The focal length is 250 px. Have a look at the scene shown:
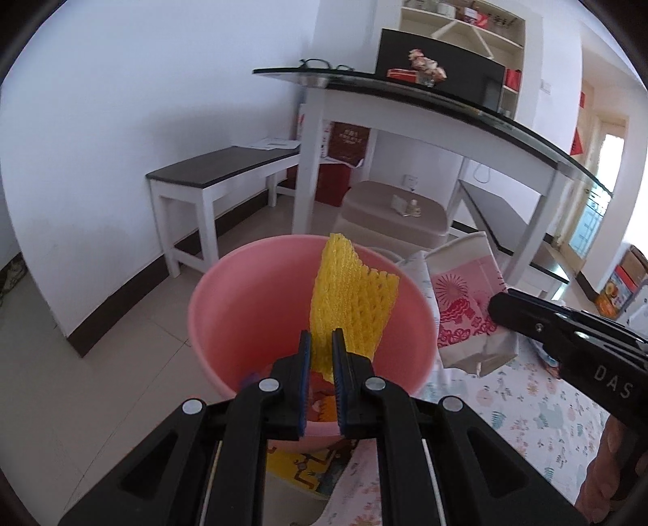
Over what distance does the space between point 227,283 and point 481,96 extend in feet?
5.009

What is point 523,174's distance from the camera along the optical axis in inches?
15.32

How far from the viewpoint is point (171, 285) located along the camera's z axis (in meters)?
0.892

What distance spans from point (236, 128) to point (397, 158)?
1.070 meters

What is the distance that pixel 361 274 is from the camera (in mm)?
155

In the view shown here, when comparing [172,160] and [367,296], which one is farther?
[172,160]

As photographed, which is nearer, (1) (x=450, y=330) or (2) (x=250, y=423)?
(2) (x=250, y=423)

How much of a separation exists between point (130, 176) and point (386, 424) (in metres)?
0.922

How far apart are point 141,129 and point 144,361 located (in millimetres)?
759

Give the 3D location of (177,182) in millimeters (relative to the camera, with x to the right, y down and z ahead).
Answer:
(-443, -283, 630)

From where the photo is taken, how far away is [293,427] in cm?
6.7

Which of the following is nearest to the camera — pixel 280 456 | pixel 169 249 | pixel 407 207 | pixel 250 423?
pixel 250 423

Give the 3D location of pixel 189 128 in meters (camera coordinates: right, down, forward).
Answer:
(-0.521, -0.575, 0.750)

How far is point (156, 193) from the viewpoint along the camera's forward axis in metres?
0.695

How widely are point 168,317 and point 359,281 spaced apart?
862 mm

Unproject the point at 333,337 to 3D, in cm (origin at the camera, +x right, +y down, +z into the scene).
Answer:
(0.5, 2.9, 11.3)

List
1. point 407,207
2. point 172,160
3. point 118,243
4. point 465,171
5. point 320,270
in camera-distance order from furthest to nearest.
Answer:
point 465,171, point 172,160, point 118,243, point 407,207, point 320,270

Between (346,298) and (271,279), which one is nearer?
(346,298)

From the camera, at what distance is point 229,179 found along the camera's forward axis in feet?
2.298

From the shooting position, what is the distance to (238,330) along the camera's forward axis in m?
0.287

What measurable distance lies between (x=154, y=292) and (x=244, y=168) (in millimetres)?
606

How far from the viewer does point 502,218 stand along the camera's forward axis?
0.779m

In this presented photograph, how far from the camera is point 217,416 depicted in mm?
70
